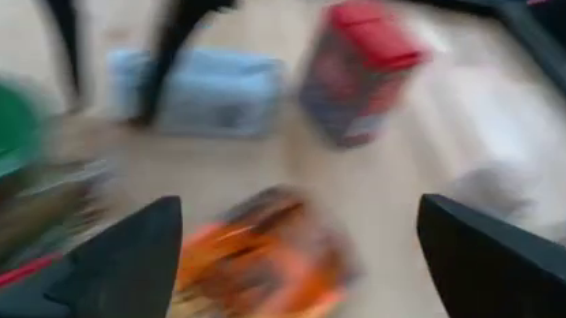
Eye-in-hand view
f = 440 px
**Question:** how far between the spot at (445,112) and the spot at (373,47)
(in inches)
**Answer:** 6.0 inches

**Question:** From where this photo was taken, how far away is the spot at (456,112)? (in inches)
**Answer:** 15.6 inches

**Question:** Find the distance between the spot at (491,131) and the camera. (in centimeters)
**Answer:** 39.0 centimeters

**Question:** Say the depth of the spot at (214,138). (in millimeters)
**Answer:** 290 millimeters

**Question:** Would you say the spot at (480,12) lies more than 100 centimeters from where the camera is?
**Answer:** no

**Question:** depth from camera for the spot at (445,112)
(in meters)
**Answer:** 0.391 meters

